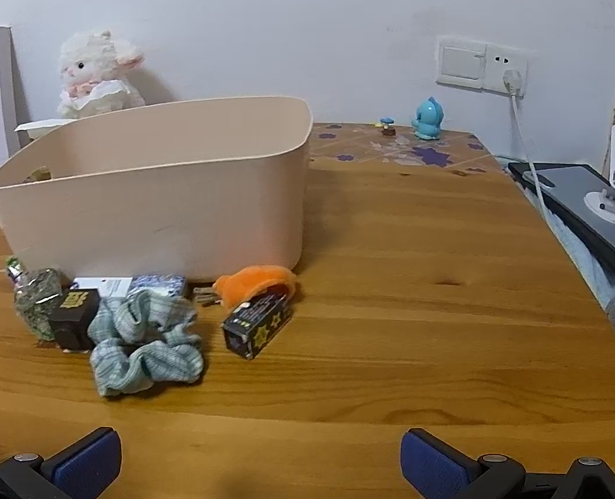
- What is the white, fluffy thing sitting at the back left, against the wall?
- A stuffed toy animal
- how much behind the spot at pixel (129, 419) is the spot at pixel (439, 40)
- About 42.3 centimetres.
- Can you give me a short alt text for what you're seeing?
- A wooden table holds a large beige bin with a scrunchie, small boxes and other little items in front of it.
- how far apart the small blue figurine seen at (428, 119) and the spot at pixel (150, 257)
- About 51.5 centimetres.
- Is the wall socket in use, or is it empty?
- In use, with a plug in it
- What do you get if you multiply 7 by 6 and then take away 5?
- 37
